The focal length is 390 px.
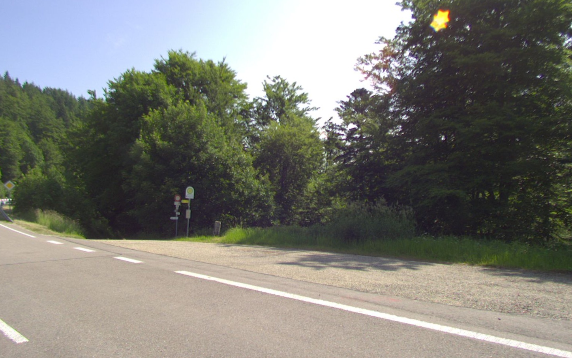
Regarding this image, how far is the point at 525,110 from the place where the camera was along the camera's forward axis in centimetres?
2157

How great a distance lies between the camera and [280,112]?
131 feet

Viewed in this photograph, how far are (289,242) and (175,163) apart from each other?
10777mm

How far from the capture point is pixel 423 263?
1249 centimetres

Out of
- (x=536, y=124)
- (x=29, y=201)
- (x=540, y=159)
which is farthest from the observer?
(x=29, y=201)

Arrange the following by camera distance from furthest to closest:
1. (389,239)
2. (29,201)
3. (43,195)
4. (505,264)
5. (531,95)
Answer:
1. (29,201)
2. (43,195)
3. (531,95)
4. (389,239)
5. (505,264)

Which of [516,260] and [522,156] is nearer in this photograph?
[516,260]

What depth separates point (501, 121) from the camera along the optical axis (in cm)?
1969

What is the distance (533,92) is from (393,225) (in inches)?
564

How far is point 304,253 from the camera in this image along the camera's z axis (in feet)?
46.0

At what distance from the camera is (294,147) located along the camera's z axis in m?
32.8

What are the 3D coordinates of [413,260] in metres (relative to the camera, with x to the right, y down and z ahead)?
(4.50, 2.79, 14.03)

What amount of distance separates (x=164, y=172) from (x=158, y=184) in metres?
0.98

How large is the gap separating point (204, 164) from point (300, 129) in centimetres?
1219

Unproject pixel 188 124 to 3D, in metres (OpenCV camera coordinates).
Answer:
(-6.39, -3.46, 25.71)

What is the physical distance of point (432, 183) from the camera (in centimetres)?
2191

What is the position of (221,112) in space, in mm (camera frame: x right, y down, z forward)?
(-5452, -5435, 32960)

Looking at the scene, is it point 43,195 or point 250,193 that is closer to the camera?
point 250,193

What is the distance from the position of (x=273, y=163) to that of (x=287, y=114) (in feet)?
29.4

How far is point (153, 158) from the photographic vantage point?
969 inches

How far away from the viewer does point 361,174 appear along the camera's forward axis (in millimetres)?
36050

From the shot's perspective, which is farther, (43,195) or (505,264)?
(43,195)

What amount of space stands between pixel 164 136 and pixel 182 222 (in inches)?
233
